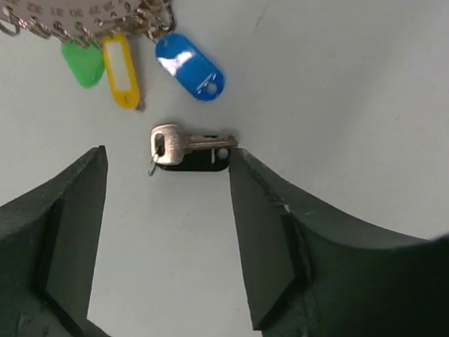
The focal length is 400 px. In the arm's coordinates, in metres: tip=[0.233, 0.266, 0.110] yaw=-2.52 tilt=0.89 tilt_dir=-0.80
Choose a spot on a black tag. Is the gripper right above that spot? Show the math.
Black tag: at (193, 161)
Where the gripper would land: (197, 138)
Offset right in the image ~ -0.002 m
Offset up in the image ~ -0.015 m
Image right, in the arm's axes = (cos(yaw), sin(yaw)) = (cos(-2.52), sin(-2.52)) = (-0.813, -0.582)
Image up, in the arm's axes = (-sin(yaw), cos(yaw)) = (0.582, -0.813)
Move = offset right * image right + offset up * image up = -0.002 * (-0.813, -0.582) + (-0.015) * (0.582, -0.813) = (-0.007, 0.013) m
Target = tip + move = (0.233, 0.266) + (-0.007, 0.013) = (0.226, 0.279) m
Distance to move = sqrt((-0.007)**2 + 0.013**2) = 0.015 m
Lined up (within 0.02 m)? 0.015 < 0.02, so yes
